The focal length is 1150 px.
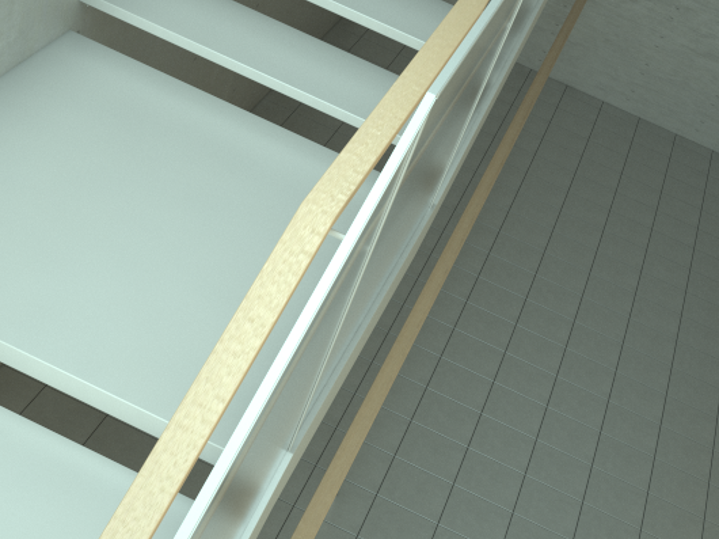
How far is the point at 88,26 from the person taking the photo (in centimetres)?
482

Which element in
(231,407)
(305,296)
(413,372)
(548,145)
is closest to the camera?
(231,407)

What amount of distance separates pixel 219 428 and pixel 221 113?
1.74 meters

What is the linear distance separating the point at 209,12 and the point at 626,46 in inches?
233

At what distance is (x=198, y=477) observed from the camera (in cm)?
514

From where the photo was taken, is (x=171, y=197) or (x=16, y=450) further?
(x=171, y=197)

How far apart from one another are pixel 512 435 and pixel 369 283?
327 cm

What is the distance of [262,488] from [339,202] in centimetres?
70

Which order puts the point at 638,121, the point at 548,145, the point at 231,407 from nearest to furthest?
the point at 231,407
the point at 548,145
the point at 638,121

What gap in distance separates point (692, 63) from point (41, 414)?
6.63 metres

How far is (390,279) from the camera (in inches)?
151

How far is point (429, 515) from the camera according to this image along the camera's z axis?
546 centimetres

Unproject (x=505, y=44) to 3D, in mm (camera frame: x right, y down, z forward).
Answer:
(475, -722, 4205)

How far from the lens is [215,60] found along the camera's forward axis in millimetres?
4569

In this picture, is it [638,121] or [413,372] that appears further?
[638,121]

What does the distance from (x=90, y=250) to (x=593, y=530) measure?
10.8ft

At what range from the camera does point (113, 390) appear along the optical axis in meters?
3.06

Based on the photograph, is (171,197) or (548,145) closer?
(171,197)

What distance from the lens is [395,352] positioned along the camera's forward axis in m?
4.92

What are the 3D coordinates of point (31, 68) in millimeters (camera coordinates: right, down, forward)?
(-1179, -706, 4309)

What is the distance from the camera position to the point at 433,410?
613cm

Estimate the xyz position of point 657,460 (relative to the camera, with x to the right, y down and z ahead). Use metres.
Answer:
(1.63, 1.05, 6.43)

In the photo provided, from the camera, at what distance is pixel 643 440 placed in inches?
258
